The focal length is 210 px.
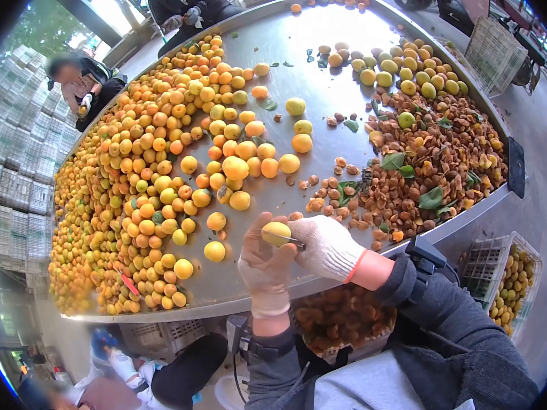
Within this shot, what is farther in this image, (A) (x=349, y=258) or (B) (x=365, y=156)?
(B) (x=365, y=156)

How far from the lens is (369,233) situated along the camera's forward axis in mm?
397

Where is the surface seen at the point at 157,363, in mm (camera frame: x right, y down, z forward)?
(-522, 700, 626)

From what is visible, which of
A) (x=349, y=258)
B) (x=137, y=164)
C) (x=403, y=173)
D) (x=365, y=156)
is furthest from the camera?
(x=137, y=164)

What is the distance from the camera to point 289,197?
46.0cm

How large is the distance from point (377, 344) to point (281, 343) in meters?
0.38

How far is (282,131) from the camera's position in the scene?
0.51 meters

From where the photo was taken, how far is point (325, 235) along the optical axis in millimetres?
264

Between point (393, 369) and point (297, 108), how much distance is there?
550mm

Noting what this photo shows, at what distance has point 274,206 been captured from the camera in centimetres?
46.8

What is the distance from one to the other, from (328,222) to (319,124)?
0.963 feet

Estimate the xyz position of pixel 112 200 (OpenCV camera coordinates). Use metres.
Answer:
(-0.548, -0.015, 0.563)

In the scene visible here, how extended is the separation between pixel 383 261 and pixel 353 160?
0.26 meters

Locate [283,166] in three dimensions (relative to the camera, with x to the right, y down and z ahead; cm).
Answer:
(2.1, -8.1, 43.8)

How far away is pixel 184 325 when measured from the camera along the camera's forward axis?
2.556ft

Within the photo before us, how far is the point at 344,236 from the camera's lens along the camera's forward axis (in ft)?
0.92

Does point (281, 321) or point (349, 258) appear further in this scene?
point (281, 321)

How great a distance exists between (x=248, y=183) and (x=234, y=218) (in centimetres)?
9.0

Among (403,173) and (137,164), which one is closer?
(403,173)

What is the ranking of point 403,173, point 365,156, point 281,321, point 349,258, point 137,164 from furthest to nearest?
point 137,164 → point 365,156 → point 403,173 → point 281,321 → point 349,258

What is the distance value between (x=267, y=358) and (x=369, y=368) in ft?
0.54

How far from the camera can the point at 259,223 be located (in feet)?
0.93

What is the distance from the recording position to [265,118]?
52.4 cm
